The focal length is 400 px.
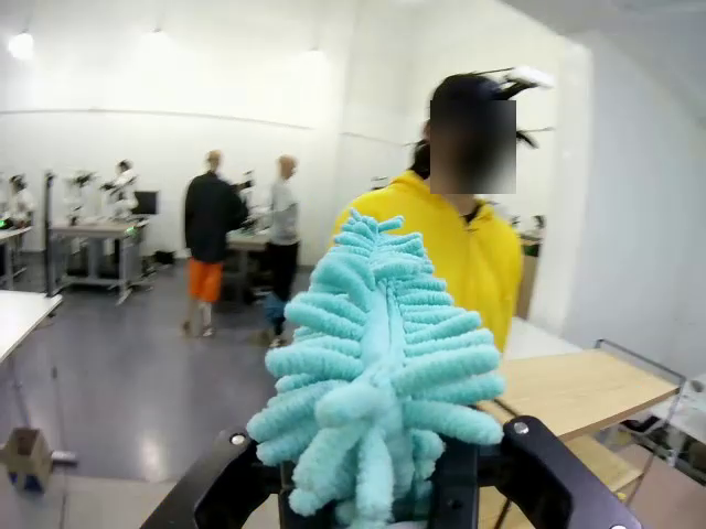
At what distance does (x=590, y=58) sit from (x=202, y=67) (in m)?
5.524

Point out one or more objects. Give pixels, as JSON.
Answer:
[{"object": "duster", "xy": [381, 376]}]

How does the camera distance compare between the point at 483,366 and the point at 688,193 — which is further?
the point at 688,193

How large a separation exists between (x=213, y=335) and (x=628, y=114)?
146.73 inches

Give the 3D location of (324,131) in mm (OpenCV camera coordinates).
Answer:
(-461, -2239, 6177)

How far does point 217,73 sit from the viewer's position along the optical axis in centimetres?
543.3

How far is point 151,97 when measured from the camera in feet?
17.081

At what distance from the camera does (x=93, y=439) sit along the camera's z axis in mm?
1792

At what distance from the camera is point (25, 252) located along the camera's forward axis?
200.51 inches

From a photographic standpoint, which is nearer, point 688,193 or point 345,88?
point 688,193

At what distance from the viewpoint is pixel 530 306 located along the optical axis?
2.218 metres

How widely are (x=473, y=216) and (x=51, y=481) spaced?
2.153m

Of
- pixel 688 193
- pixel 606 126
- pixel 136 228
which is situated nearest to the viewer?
pixel 606 126

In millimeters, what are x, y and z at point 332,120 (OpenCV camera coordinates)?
(-339, -2431, 6175)

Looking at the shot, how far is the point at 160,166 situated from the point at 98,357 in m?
3.722

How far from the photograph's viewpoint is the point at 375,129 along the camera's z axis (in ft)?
21.050

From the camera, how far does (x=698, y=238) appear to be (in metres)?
2.504

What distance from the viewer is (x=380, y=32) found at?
5995mm
